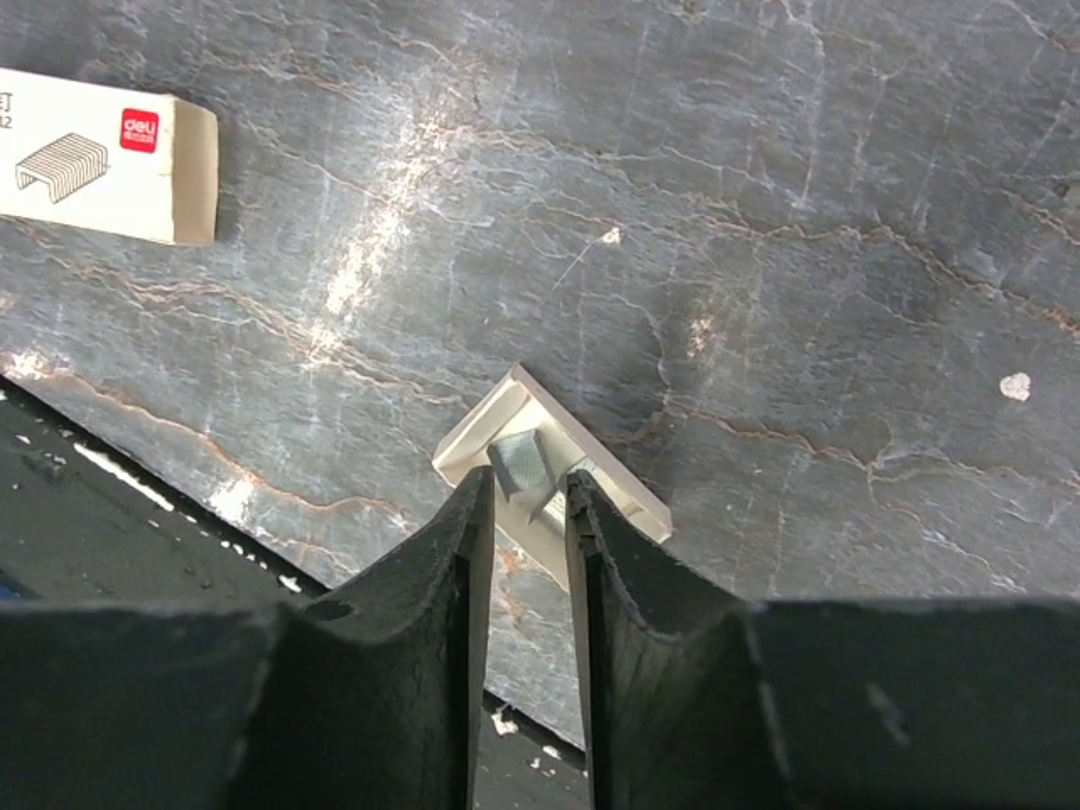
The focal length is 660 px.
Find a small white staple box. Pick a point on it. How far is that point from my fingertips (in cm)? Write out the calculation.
Where the fingertips would meet: pixel (527, 485), depth ≈ 14.9 cm
Small white staple box: pixel (103, 159), depth ≈ 14.1 cm
Forward = object depth - fingertip depth = 14.1 - 14.9 = -0.8 cm
Right of the fingertips ≈ -9.1 cm
Down from the fingertips ≈ -7.1 cm
Distance = √(forward² + right² + down²) = √((-0.8)² + (-9.1)² + (-7.1)²) = 11.6 cm
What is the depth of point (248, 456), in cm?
17.8
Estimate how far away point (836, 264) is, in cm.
14.6
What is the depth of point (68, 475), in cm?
18.6
